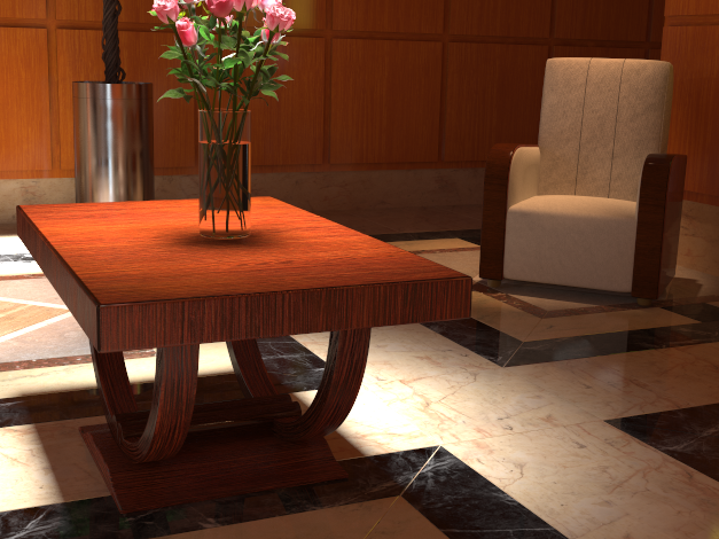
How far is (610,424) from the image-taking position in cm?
273

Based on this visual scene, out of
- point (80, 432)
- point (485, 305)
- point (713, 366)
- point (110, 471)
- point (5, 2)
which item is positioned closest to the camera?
point (110, 471)

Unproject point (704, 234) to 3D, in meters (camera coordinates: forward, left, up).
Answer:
(4.72, -1.60, 0.16)

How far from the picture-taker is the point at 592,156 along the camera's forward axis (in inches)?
173

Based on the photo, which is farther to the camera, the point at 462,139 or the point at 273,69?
the point at 462,139

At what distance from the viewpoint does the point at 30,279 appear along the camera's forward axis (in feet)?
13.9

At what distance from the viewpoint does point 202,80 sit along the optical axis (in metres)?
2.20

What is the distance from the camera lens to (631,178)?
4.34m

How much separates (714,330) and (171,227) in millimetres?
2188

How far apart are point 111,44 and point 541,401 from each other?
3.08m

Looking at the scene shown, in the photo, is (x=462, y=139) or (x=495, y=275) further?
(x=462, y=139)

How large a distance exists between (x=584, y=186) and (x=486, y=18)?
2.40 m

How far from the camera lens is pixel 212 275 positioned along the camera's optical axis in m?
1.93

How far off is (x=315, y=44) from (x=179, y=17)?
12.8 ft

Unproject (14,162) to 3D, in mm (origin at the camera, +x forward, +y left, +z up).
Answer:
(5450, 1854, 576)

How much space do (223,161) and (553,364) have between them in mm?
1465

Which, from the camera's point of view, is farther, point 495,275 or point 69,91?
point 69,91

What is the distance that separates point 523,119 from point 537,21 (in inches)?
25.3

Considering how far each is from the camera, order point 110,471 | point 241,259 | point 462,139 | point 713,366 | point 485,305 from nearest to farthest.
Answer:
point 241,259 < point 110,471 < point 713,366 < point 485,305 < point 462,139

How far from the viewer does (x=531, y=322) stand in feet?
12.3

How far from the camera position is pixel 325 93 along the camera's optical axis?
20.1 ft

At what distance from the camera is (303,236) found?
2364mm

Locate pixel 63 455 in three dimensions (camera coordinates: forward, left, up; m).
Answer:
(2.42, 0.70, -0.44)
